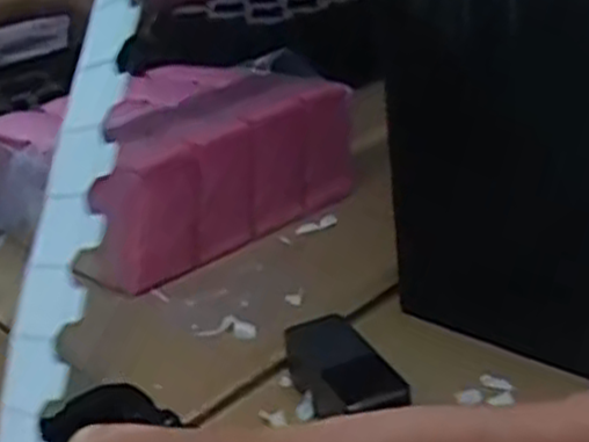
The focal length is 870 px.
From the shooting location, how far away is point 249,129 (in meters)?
0.92

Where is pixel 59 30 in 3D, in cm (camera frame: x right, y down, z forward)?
(-41.0, -33.2, 152.6)

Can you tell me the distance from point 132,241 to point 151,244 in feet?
0.07

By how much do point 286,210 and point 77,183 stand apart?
29.52 inches

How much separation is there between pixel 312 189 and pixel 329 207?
0.03 metres

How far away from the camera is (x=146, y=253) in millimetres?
876

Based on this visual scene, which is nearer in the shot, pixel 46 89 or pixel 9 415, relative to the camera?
pixel 9 415

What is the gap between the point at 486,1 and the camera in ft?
2.21

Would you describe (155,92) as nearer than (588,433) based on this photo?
No

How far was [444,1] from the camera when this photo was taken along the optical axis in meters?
0.70

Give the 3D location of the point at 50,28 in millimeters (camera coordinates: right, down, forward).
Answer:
(-426, -336, 1525)

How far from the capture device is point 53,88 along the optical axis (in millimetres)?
1265

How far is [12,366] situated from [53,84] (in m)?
1.08

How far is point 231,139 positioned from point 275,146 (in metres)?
0.06

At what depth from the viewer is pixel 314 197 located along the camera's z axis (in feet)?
3.31

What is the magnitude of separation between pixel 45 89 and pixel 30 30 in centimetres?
31.2

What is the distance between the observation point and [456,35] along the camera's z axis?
2.388 feet

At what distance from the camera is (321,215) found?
992mm

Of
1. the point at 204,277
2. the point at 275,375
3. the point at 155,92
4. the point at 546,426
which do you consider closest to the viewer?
the point at 546,426

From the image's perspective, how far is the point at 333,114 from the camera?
3.217 ft

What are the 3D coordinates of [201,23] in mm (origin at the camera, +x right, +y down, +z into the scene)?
(-155, -326, 1446)

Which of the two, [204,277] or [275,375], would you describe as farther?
[204,277]

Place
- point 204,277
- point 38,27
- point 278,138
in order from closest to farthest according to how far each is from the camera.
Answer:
point 204,277
point 278,138
point 38,27
